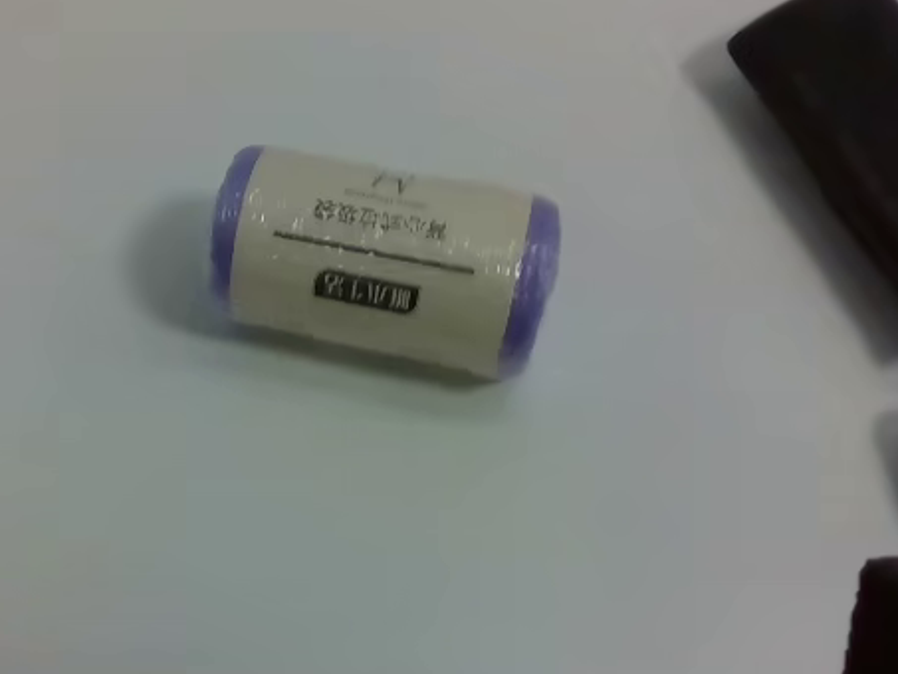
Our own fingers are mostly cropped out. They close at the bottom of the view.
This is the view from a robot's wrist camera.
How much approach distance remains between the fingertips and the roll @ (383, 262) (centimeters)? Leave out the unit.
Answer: 28.3
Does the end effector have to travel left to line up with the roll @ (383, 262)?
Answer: No.
